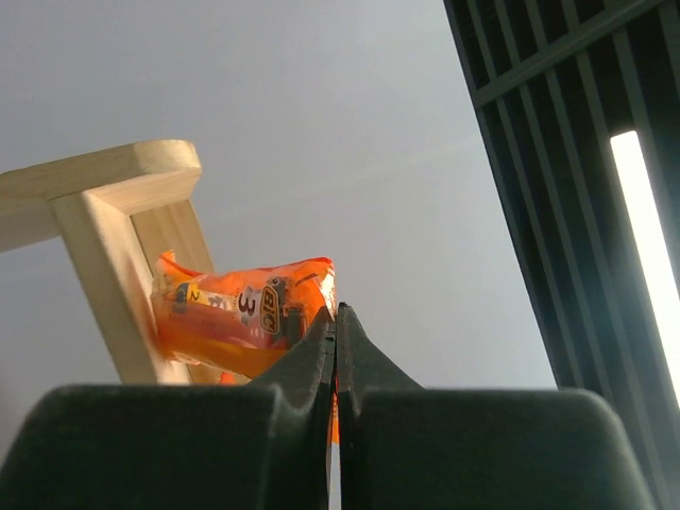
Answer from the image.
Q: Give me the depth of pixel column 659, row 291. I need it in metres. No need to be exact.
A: 1.66 metres or so.
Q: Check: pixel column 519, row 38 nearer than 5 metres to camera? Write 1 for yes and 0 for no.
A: 1
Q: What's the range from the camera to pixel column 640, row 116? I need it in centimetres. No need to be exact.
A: Depth: 153 centimetres.
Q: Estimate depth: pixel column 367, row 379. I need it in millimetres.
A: Depth: 82 millimetres.
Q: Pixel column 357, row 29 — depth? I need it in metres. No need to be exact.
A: Close to 0.62 metres.
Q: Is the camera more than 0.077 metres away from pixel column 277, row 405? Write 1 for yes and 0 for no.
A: 0
